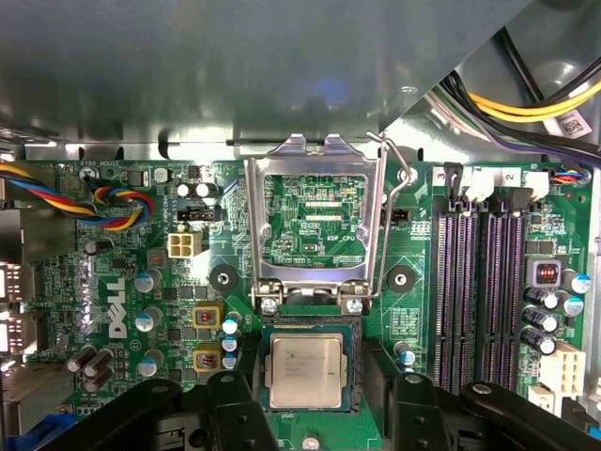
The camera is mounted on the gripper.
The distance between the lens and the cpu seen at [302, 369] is 6 inches.
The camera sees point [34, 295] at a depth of 6 inches.
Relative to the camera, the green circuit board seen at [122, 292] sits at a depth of 6 inches.
